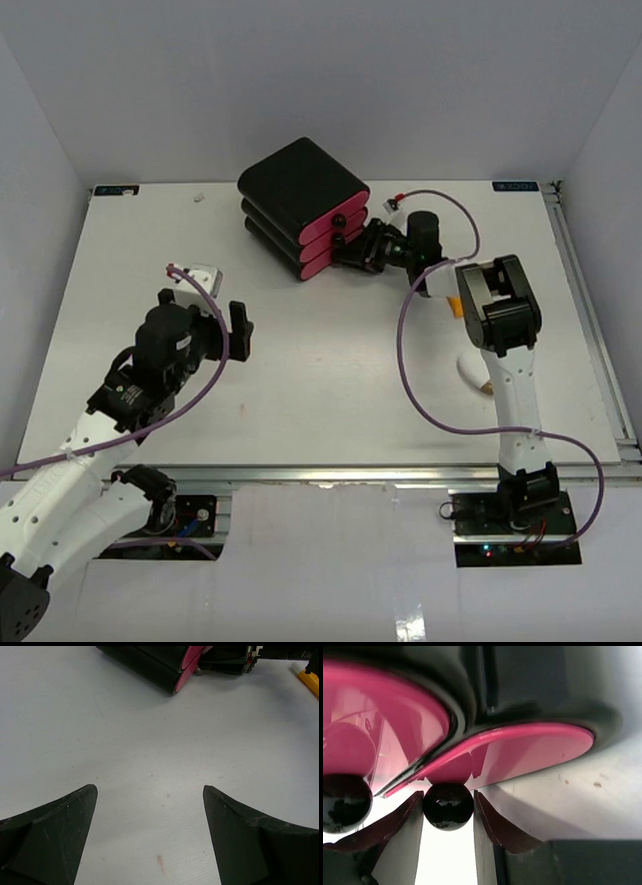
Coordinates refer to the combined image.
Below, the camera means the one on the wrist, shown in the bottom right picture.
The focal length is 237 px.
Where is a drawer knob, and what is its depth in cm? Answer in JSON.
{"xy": [448, 806], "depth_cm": 13.0}
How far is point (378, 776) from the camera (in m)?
0.117
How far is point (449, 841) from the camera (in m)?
0.205
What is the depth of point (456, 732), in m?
0.072
